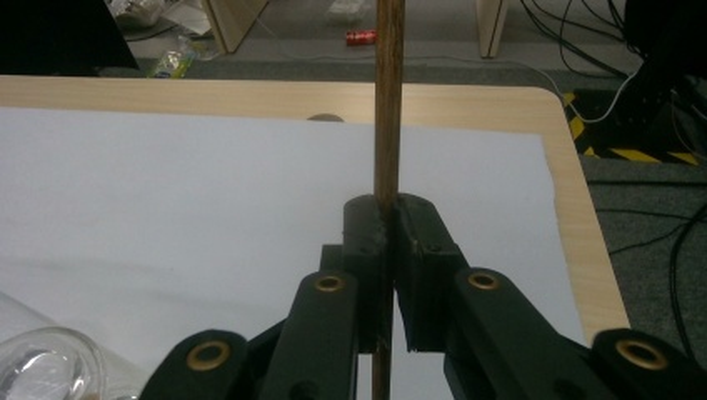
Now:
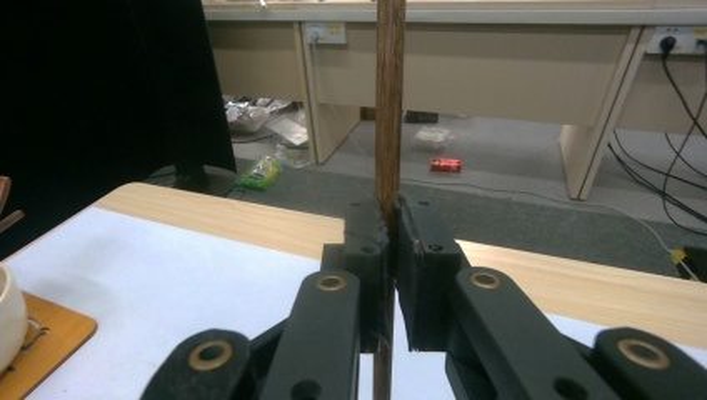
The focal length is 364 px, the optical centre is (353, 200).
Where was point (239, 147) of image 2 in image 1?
[136, 45]
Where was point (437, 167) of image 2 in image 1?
[353, 41]
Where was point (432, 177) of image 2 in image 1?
[348, 52]
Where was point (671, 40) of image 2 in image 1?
out of view
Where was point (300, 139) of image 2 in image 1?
[204, 27]
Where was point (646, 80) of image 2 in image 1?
out of view
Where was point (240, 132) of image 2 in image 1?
[134, 27]
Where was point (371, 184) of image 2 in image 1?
[286, 68]
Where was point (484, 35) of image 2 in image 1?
out of view
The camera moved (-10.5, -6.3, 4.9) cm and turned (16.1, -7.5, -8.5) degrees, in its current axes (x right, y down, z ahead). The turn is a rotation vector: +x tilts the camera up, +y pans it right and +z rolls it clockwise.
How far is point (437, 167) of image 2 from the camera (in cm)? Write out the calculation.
In image 1: (353, 41)
Lens distortion: small
Corrected for the turn = (353, 41) rotated by (-16.1, 7.5, 8.5) degrees = (414, 156)
Shift in x = 414 - 437 = -23 px
Pixels from centre = 414 - 353 = 61 px
Depth = (focal length · move right - pixels from centre · move ahead) / shift = (364 · (-10.5) - 61 · 4.9) / (-23) = (-3822 - 298.9) / (-23) = -4120.9 / (-23) = 179.2 cm
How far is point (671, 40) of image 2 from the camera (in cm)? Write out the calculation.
In image 1: out of view, so can't triangulate
Estimated depth ≈ 111.0 cm
